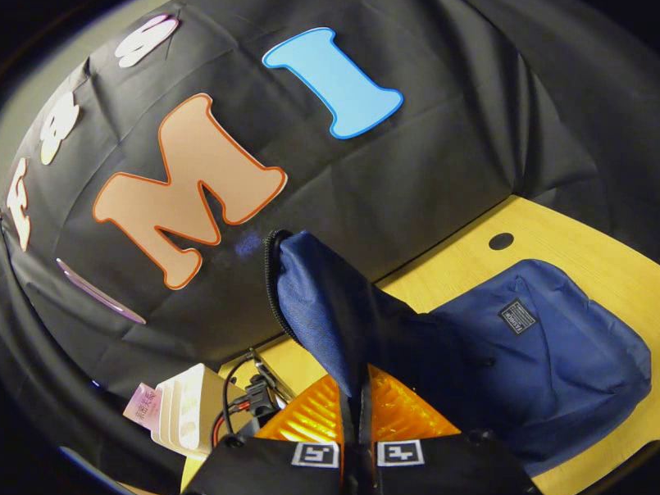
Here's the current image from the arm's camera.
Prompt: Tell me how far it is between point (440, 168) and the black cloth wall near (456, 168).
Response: about 2.4 cm

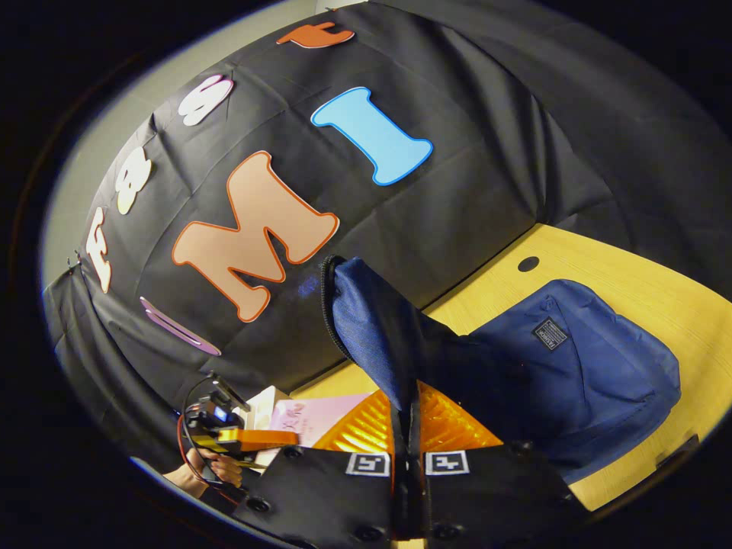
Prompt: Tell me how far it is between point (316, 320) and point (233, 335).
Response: about 20.6 cm

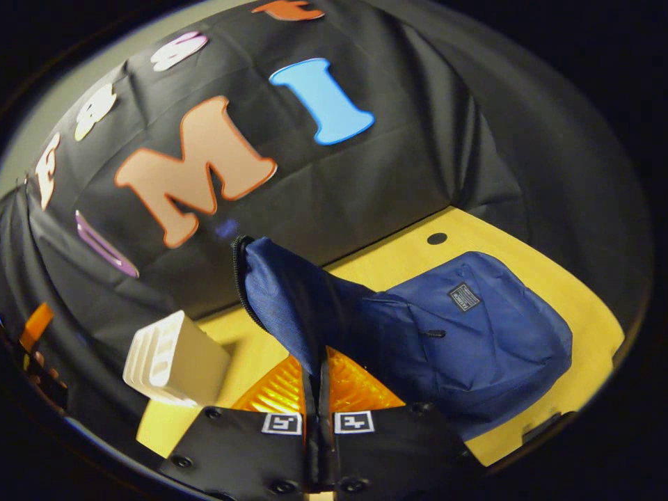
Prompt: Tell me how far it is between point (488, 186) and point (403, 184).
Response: about 19.1 cm

